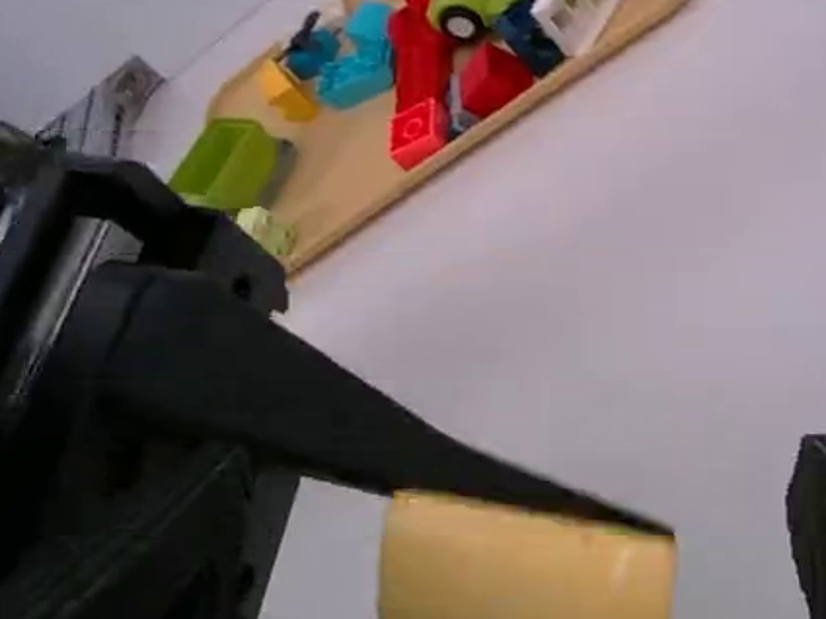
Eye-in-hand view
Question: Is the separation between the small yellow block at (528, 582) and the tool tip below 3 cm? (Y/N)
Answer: Y

